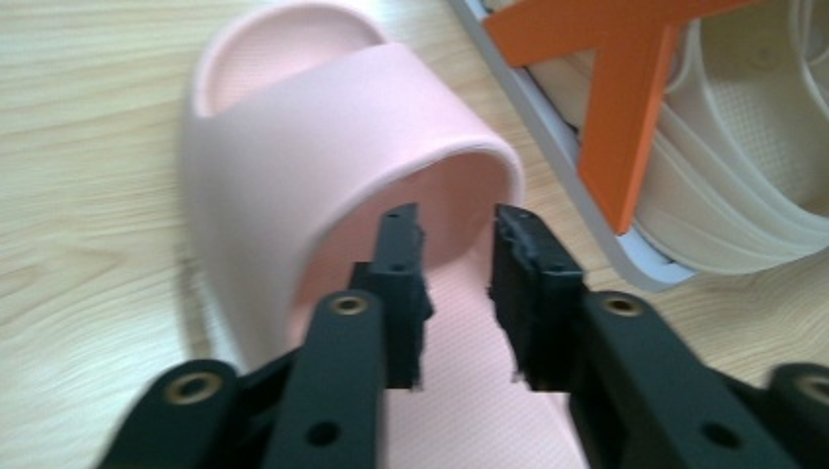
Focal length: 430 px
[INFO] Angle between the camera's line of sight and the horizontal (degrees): 61°
